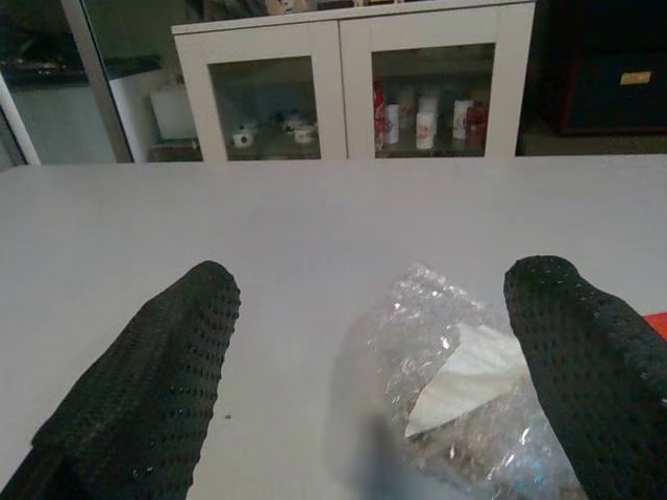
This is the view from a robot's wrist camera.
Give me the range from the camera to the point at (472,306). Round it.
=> 10 inches
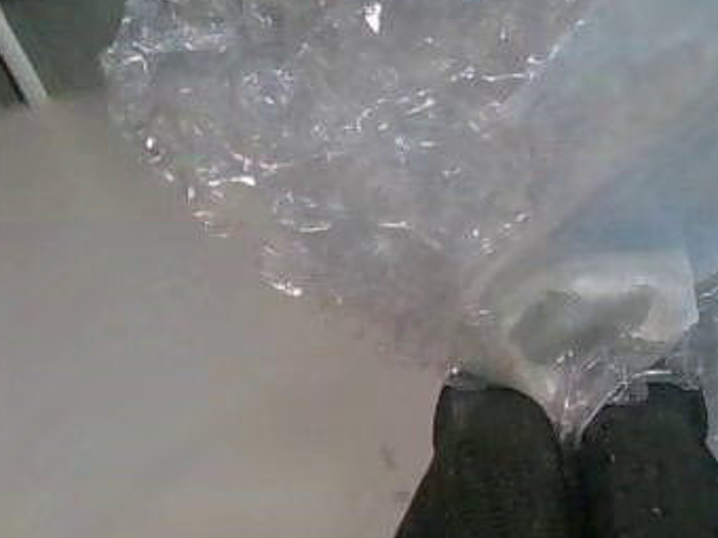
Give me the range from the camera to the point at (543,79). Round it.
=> 4 inches
